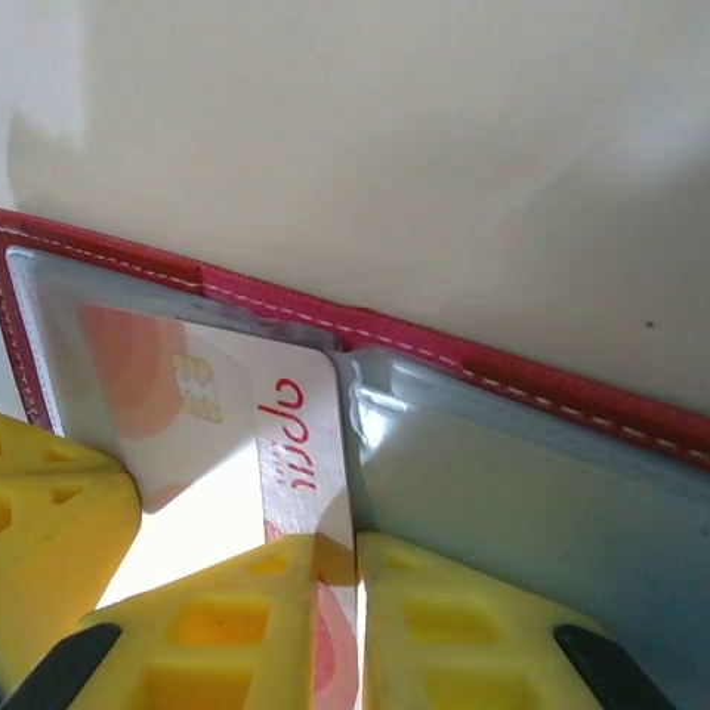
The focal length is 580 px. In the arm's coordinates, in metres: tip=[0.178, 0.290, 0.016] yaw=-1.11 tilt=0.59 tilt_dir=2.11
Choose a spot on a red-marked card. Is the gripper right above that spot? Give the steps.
Red-marked card: at (225, 417)
Spot straight below the gripper: (338, 562)
Gap right in the image ≈ -0.021 m
Gap up in the image ≈ 0.021 m
Image right, in the arm's axes = (cos(yaw), sin(yaw)) = (cos(-1.11), sin(-1.11)) = (0.445, -0.896)
Image up, in the arm's axes = (-sin(yaw), cos(yaw)) = (0.896, 0.445)
Move = gap right × image right + gap up × image up = -0.021 × (0.445, -0.896) + 0.021 × (0.896, 0.445) = (0.009, 0.028) m
New position = tip + move = (0.178, 0.290) + (0.009, 0.028) = (0.187, 0.318) m
Length of the move = √(0.009² + 0.028²) = 0.029 m
Lined up (within 0.02 m)? 0.029 ≥ 0.02, so no
